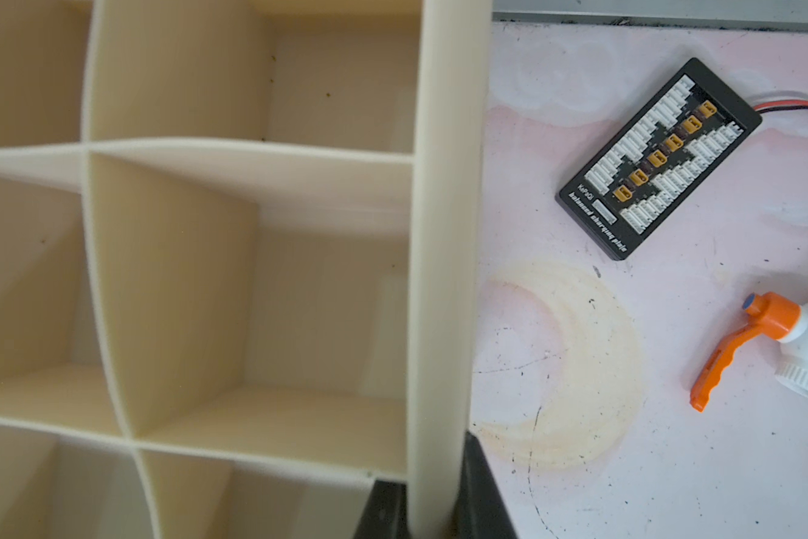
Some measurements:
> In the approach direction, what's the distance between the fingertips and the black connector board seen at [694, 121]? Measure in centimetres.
24.8 centimeters.
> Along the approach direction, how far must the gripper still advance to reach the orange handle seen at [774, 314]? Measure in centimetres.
16.9 centimeters.
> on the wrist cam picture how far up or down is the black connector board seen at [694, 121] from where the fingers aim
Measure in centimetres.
Up: 1.9 centimeters.
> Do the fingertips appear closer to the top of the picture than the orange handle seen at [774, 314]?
No.
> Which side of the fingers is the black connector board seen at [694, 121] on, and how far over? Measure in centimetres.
Right: 19.8 centimeters.
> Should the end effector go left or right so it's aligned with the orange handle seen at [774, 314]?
Right.
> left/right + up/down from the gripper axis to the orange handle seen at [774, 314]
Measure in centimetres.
Right: 24.0 centimeters, down: 8.7 centimeters.
